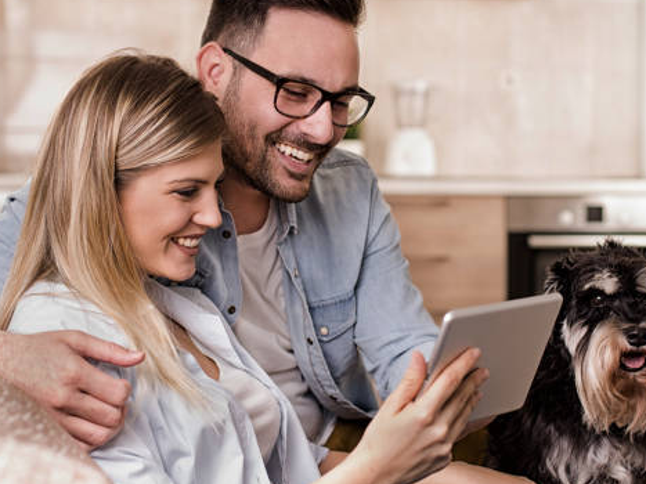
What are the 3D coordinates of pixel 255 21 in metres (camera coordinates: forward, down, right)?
(1.56, -0.38, -0.12)

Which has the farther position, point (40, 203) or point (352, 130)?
point (352, 130)

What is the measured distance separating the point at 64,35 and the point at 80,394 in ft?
11.0

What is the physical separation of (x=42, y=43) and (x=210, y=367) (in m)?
3.15

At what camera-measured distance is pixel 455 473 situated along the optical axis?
1399 mm

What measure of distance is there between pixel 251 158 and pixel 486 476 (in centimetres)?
65

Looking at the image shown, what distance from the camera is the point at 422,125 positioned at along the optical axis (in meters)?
4.13

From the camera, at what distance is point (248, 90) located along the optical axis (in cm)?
155

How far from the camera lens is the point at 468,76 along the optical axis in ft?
13.9

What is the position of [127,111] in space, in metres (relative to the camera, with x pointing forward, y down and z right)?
(1.18, -0.17, -0.25)

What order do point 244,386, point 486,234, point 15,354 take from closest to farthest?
1. point 15,354
2. point 244,386
3. point 486,234

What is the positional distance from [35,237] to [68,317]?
14 centimetres

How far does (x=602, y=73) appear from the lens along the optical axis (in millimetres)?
4226

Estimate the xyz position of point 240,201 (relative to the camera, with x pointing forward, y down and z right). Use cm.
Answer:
(164, -7, -15)

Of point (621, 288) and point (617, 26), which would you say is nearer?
point (621, 288)

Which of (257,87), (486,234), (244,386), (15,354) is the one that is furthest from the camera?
(486,234)

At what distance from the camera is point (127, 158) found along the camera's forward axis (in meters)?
1.17

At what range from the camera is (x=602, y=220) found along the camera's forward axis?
362 centimetres

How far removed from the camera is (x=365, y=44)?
4185 millimetres

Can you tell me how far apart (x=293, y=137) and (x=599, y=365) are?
2.01 ft

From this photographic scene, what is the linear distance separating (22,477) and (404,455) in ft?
1.28

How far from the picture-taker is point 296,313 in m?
1.62

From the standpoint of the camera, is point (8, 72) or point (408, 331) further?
point (8, 72)
